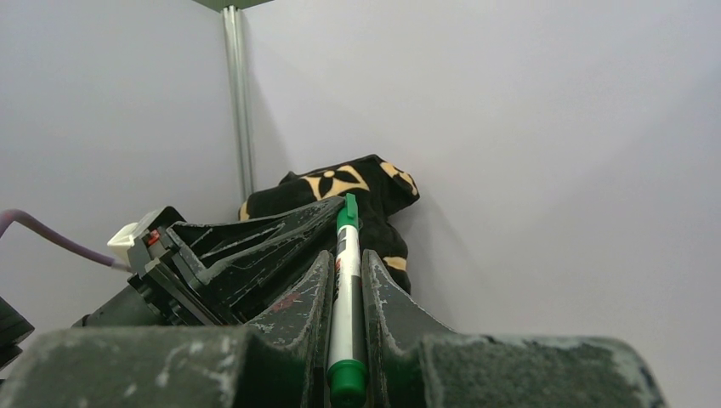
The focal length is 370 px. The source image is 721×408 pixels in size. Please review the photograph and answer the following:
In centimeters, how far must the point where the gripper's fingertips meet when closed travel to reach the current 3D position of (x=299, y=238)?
4.6

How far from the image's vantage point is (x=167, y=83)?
29.76 inches

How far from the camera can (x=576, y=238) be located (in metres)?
0.654

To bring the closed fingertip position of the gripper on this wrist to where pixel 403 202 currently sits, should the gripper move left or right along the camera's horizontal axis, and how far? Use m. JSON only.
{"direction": "right", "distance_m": 0.089}

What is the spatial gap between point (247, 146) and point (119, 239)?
73.5 cm

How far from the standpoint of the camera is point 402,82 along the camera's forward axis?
776 mm

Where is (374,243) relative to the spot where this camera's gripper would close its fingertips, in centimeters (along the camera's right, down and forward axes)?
(3.0, 4.9, 54.7)

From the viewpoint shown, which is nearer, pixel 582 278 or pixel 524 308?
pixel 582 278

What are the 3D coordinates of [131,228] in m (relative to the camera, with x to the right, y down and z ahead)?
(-0.161, 0.015, 0.256)

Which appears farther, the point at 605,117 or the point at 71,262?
the point at 605,117

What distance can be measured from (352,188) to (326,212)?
501 millimetres

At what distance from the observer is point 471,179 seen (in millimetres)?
730

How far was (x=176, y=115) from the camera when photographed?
76.9cm

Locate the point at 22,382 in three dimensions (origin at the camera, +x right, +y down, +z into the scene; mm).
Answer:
(-30, 15, 32)

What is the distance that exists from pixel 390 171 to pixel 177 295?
0.564 meters

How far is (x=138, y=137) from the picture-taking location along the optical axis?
2.260 feet

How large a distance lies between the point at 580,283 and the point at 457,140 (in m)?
0.347

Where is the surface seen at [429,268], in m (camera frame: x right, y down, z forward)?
(0.147, 0.131, 0.782)

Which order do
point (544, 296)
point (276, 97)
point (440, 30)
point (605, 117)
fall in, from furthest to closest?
point (276, 97), point (440, 30), point (544, 296), point (605, 117)

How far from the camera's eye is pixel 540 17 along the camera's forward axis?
0.658 m

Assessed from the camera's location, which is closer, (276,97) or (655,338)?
(655,338)

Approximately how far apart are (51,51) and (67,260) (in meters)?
0.329

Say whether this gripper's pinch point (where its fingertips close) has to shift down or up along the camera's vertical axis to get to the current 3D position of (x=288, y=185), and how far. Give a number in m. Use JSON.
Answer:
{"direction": "up", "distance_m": 0.062}

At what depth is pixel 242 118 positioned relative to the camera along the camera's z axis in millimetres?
926

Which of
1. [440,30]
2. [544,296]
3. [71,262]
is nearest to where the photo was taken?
[71,262]

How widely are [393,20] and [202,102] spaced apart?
0.461 m

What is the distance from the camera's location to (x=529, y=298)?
2.283ft
